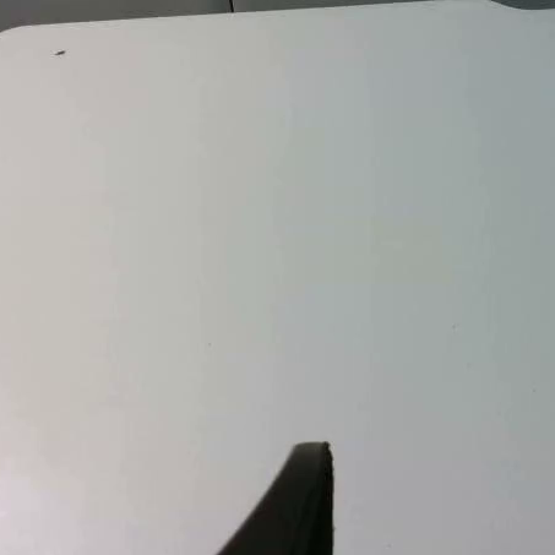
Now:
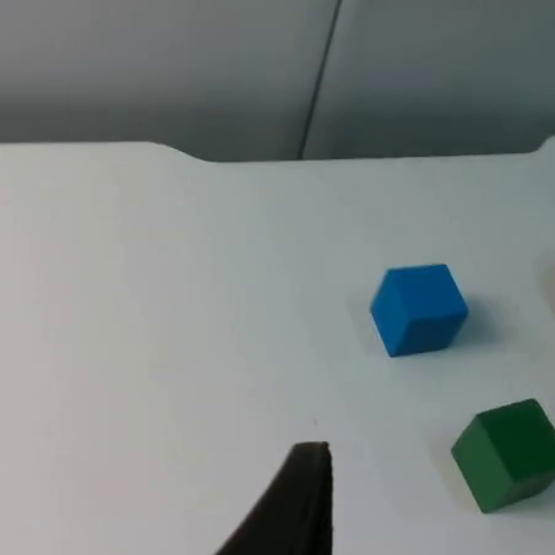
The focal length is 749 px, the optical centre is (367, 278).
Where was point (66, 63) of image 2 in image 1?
out of view
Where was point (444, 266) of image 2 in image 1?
out of view
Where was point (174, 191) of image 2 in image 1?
[497, 36]
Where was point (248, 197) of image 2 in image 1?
out of view
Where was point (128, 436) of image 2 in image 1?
[461, 198]
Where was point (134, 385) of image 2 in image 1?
[465, 165]
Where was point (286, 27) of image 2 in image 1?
out of view
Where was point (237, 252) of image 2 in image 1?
[552, 78]
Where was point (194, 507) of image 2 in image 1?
[516, 247]
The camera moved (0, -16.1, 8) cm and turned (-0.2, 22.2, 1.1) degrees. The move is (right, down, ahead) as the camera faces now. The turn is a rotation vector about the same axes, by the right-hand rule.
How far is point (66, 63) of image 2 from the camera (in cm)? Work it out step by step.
Match in image 1: out of view, so can't triangulate
Depth ≈ 63.1 cm
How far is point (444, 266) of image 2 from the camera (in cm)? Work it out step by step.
Match in image 1: out of view, so can't triangulate
Depth ≈ 57.7 cm
